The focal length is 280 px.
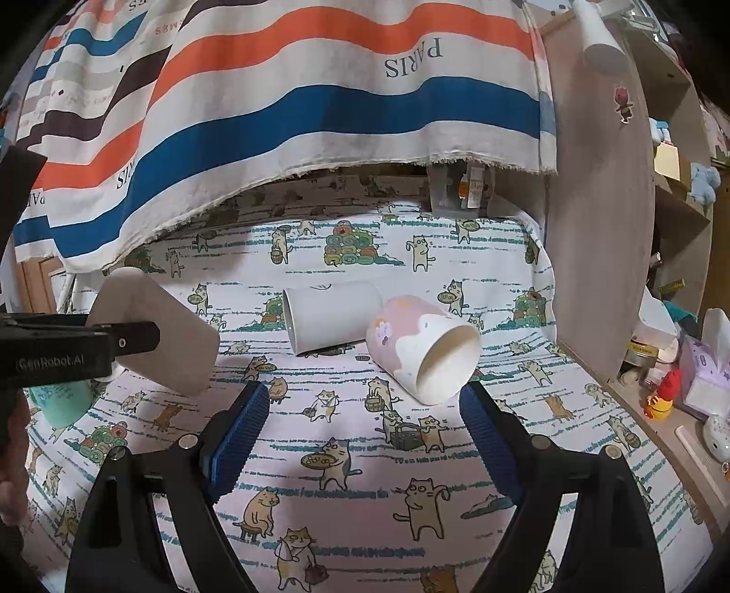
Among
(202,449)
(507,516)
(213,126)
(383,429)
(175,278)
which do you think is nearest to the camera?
(202,449)

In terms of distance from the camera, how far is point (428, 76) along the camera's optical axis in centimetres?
25.9

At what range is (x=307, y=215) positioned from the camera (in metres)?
0.419

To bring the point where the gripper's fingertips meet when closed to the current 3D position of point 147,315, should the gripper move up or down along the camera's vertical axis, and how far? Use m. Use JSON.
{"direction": "up", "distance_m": 0.032}

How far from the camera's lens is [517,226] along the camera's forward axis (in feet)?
1.217

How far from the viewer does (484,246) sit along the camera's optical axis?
37.6cm

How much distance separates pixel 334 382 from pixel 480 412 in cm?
20.8

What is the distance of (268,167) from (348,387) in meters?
0.286

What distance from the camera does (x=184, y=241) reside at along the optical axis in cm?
37.2

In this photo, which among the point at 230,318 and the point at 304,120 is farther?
the point at 230,318

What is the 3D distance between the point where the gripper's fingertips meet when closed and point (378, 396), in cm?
13.7

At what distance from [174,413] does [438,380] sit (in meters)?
0.270

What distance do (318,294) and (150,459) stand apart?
0.264 meters

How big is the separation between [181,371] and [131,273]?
0.079m

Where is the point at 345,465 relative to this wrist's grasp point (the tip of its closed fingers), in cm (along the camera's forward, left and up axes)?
(5.3, 1.6, -7.9)

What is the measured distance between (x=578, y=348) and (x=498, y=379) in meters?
0.145

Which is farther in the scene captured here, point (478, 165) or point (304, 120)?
point (478, 165)

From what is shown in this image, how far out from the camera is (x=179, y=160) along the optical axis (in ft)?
0.798

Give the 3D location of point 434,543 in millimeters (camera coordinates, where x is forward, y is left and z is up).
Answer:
(121, -42, -142)

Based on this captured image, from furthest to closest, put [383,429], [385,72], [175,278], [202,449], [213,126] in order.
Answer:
[175,278]
[385,72]
[213,126]
[383,429]
[202,449]

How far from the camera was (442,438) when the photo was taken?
0.680 ft

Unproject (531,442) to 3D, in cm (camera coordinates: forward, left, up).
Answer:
(6.7, -5.1, -4.1)

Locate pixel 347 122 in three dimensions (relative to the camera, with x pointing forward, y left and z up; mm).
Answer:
(294, 22, 231)

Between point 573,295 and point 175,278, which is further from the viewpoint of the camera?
point 175,278

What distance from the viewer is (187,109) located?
221 mm

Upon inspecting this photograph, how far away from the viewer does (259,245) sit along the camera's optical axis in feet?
1.238

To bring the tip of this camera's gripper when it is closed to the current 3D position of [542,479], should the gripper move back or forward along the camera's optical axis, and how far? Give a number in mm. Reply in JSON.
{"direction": "back", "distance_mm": 76}
